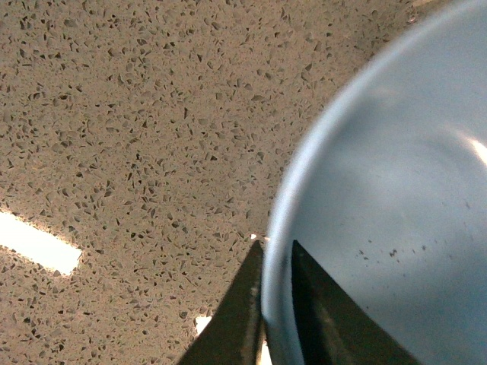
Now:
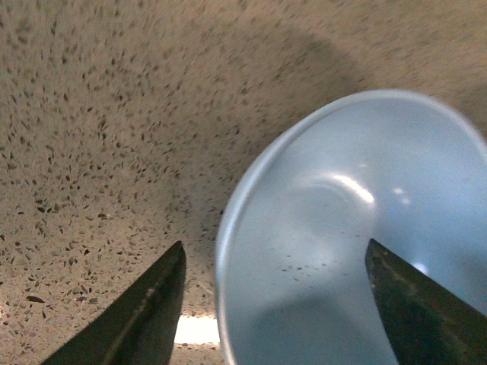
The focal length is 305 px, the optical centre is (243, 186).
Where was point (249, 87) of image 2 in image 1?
out of view
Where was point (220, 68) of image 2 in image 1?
out of view
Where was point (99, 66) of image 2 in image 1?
out of view
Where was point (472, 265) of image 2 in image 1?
out of view
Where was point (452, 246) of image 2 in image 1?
out of view
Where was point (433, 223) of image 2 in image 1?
out of view
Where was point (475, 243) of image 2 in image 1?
out of view
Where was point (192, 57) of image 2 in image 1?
out of view
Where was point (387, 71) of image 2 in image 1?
out of view
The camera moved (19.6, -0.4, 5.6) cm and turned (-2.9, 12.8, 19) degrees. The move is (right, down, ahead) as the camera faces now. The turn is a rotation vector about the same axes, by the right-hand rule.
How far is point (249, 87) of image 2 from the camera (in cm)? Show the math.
Same point in image 1: out of view, so can't triangulate
Depth by eye ≈ 15.0 cm
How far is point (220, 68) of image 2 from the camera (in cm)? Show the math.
Same point in image 1: out of view, so can't triangulate
Depth by eye ≈ 14.4 cm
